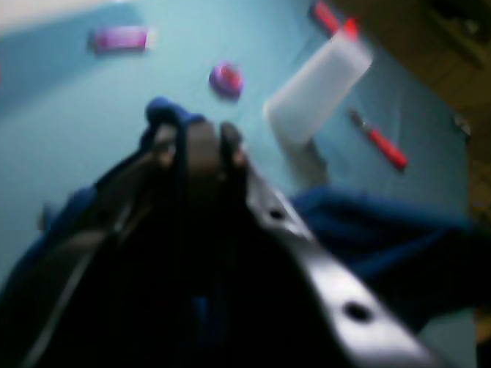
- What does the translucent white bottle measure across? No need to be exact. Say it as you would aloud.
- Seven centimetres
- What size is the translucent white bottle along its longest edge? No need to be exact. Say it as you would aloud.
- Sixteen centimetres
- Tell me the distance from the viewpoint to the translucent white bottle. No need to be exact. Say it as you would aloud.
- Fifty-four centimetres
